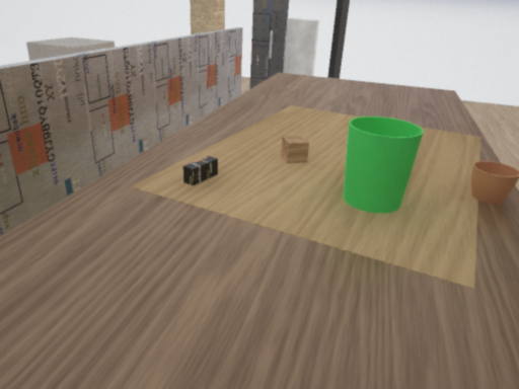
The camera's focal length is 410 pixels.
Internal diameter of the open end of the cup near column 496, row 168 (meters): 0.055 meters
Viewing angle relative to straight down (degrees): 64°
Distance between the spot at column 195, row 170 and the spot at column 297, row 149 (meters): 0.181 meters
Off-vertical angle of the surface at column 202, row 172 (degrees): 0°
